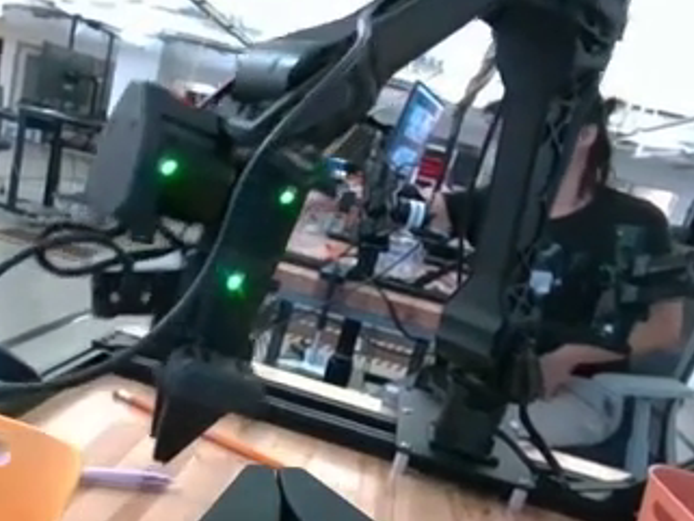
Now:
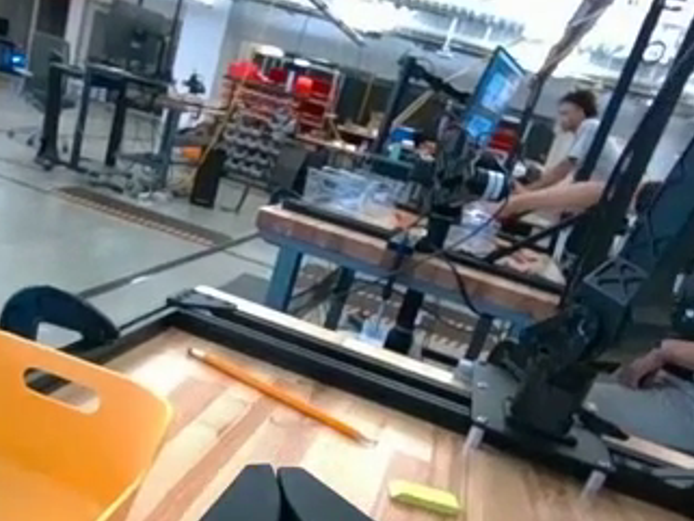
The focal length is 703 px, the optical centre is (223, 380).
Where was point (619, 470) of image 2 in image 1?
[539, 486]
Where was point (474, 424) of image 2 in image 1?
[399, 450]
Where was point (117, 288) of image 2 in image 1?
[53, 330]
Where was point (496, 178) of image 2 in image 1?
[417, 206]
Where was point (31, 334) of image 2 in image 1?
out of view
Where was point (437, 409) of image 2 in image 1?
[364, 437]
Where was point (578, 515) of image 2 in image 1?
out of view
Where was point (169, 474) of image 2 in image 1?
out of view
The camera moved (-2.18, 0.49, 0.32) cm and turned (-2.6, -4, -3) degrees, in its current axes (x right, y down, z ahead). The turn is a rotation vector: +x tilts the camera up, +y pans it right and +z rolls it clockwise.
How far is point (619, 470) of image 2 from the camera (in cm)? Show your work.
In image 1: (539, 486)
Lens distortion: small
Corrected for the turn = (539, 486) rotated by (2.6, 4, 3) degrees = (592, 475)
Shift in x = 592 - 619 = -27 px
Pixels from centre = 592 - 223 = 369 px
Depth = (focal length * move right - pixels from centre * move ahead) / shift = (703 * (-2.18) - 369 * 0.32) / (-27) = (-1532.54 - 118.08) / (-27) = -1650.62 / (-27) = 61.1 cm
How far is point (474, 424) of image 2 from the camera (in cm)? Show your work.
In image 1: (399, 450)
Lens distortion: small
Corrected for the turn = (399, 450) rotated by (2.6, 4, 3) degrees = (448, 430)
Shift in x = 448 - 474 = -26 px
Pixels from centre = 448 - 223 = 225 px
Depth = (focal length * move right - pixels from centre * move ahead) / shift = (703 * (-2.18) - 225 * 0.32) / (-26) = (-1532.54 - 72) / (-26) = -1604.54 / (-26) = 61.7 cm
